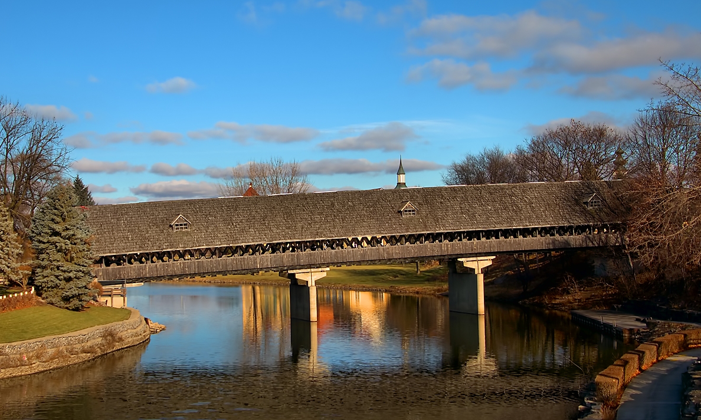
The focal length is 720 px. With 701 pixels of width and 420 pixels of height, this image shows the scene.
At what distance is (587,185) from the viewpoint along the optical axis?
148ft

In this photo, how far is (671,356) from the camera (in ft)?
80.2

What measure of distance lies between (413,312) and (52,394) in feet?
81.3

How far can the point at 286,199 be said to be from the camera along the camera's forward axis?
135 feet

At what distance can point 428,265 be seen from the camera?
6845cm

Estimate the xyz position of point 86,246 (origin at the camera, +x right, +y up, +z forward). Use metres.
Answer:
(-12.29, -1.72, 33.52)

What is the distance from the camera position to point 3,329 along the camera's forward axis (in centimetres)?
2763

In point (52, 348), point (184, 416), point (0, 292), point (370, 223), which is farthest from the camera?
point (370, 223)

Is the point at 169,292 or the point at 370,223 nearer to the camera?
the point at 370,223

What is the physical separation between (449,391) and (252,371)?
7.97 m

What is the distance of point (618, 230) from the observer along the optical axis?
143 feet

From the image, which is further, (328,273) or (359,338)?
(328,273)

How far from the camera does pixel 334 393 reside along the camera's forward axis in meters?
24.4

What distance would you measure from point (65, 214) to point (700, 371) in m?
27.0

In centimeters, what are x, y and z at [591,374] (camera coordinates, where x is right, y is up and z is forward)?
(877, -598, 2621)

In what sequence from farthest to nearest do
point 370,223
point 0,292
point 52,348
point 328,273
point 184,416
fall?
point 328,273
point 370,223
point 0,292
point 52,348
point 184,416

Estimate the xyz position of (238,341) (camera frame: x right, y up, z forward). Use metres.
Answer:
(-5.36, -6.32, 34.50)

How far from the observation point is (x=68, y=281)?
3287 centimetres

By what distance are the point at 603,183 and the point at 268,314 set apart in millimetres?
22711

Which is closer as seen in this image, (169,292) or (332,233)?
(332,233)

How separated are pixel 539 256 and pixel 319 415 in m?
39.9

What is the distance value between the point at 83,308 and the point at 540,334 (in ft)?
71.5

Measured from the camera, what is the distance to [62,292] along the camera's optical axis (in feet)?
106
